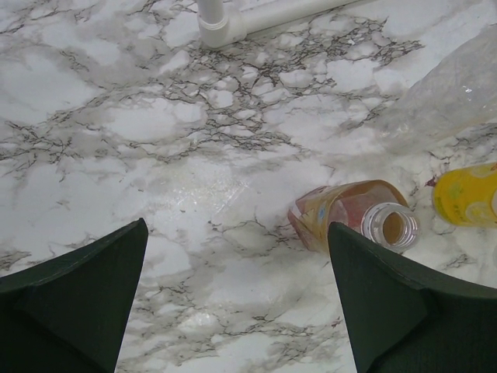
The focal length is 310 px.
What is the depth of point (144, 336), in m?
0.340
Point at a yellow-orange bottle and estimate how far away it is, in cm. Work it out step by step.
Position in the image: (464, 196)
Edges: (465, 168), (465, 225)
Apparent span = 225 - 168 = 57 px
Actual span ~ 6.2 cm
Distance = focal length * actual span / apparent span = 310 * 6.2 / 57 = 33.7 cm
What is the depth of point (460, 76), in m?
0.216
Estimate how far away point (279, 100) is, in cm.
36.3
